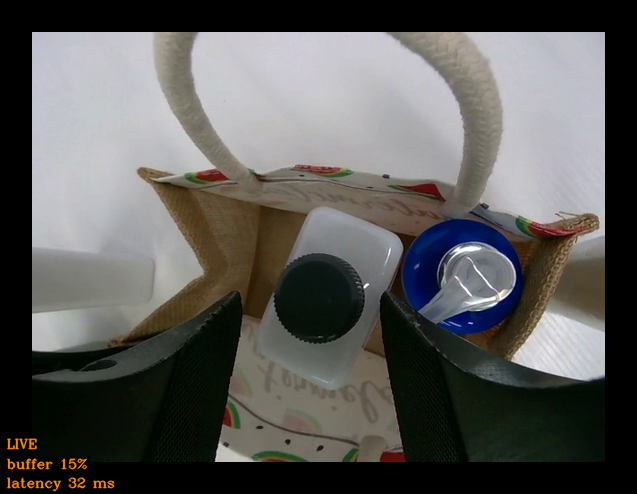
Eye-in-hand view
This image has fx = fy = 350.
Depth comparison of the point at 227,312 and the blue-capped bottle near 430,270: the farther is the blue-capped bottle near 430,270.
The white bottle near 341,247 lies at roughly one hundred fifty-seven millimetres from the camera.
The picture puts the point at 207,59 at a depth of three hundred sixty-four millimetres.
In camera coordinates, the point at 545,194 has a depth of two hundred eighty-three millimetres.
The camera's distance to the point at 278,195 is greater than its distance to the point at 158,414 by one hundred sixty-five millimetres.
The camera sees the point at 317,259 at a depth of one hundred forty millimetres.
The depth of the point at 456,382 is sixty-nine millimetres.
